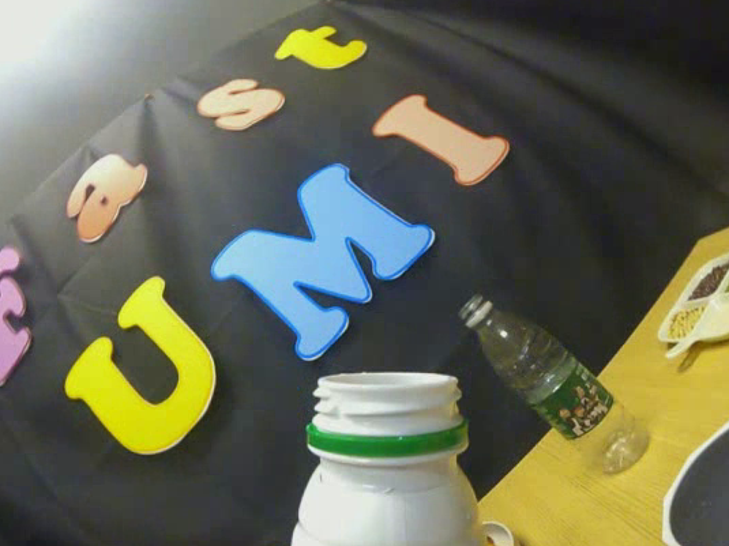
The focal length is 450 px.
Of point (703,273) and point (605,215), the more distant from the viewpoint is point (605,215).
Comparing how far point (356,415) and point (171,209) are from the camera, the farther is point (171,209).
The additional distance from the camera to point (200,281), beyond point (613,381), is 325mm.
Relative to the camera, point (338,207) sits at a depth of 880mm.
